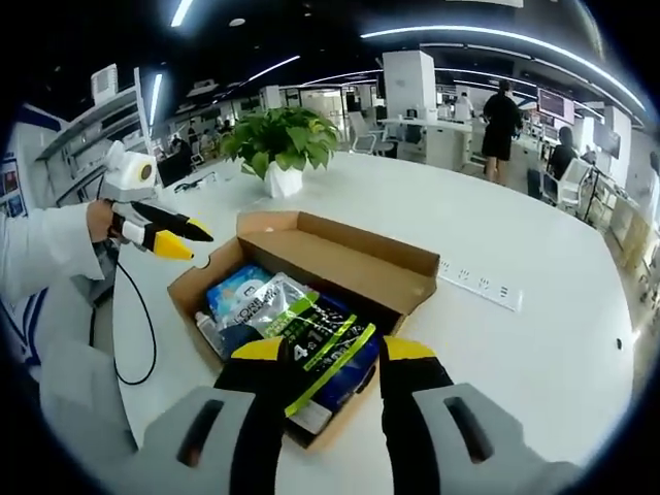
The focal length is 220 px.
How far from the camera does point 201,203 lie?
0.771 metres

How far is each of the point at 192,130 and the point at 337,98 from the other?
14.298ft

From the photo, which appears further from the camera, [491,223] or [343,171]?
[343,171]

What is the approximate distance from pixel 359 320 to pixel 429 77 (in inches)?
234.31

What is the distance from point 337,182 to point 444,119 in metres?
4.852

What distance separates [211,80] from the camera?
155.03 inches

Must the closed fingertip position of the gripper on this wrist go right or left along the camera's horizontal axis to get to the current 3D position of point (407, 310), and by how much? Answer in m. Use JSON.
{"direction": "right", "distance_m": 0.064}

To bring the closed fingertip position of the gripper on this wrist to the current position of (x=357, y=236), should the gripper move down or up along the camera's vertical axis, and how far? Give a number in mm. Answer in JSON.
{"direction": "up", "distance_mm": 69}

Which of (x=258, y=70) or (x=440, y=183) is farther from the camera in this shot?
(x=258, y=70)

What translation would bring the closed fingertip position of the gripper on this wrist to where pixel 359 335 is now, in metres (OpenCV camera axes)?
(0.014, 0.028, 0.057)

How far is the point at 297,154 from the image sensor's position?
56.7cm

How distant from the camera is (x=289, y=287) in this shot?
0.262 m

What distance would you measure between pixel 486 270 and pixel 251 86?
734.8 cm

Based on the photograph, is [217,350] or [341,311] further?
[217,350]

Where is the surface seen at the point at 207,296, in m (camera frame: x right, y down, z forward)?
(-0.197, 0.083, 0.299)

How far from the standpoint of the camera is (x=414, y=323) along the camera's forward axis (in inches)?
10.86

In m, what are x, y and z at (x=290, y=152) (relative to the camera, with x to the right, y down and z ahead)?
(-0.112, -0.251, 0.549)

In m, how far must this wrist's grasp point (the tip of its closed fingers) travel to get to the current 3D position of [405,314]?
0.090

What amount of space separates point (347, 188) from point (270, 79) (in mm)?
6520

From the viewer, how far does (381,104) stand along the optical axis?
15.460 ft

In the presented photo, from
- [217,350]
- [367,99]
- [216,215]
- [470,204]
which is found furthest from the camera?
[367,99]

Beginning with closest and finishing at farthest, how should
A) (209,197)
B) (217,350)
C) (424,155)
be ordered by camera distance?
(217,350)
(209,197)
(424,155)

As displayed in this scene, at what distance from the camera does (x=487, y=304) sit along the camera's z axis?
271 millimetres

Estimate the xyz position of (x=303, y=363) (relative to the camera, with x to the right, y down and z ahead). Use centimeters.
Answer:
(-2.5, 10.8, 17.5)

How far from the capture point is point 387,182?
696 millimetres

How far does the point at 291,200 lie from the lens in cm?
65.3

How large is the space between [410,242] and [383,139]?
3155mm
